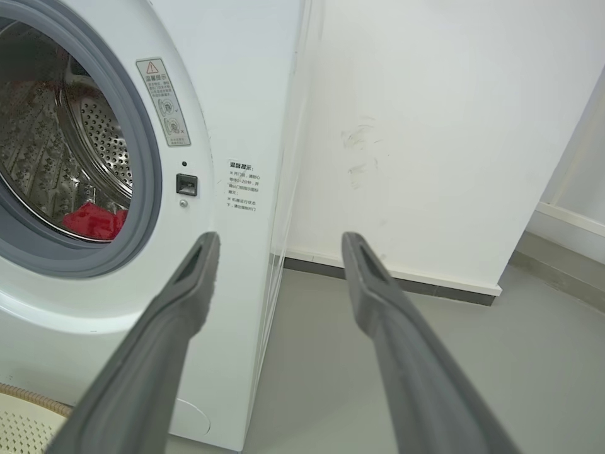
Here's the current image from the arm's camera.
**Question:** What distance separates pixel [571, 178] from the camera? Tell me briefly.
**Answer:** In this image, the depth of pixel [571, 178] is roughly 130.4cm.

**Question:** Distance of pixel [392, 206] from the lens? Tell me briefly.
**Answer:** Relative to the camera, pixel [392, 206] sits at a depth of 94.3cm.

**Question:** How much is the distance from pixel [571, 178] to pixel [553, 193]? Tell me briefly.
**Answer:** The estimated distance from pixel [553, 193] to pixel [571, 178] is 8.2cm.

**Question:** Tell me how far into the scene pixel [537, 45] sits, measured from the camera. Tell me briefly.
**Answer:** Along the camera's viewing axis, pixel [537, 45] is 74.4cm out.

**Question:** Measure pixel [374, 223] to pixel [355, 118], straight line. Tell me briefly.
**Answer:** The vector from pixel [374, 223] to pixel [355, 118] has a length of 31.6cm.

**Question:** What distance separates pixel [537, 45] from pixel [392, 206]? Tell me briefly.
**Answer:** The Euclidean distance from pixel [537, 45] to pixel [392, 206] measures 50.5cm.

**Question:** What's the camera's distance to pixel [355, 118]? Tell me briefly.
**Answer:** Looking through the camera, pixel [355, 118] is about 85.2cm away.

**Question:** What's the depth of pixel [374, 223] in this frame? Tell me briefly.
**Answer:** Pixel [374, 223] lies at roughly 97.2cm from the camera.

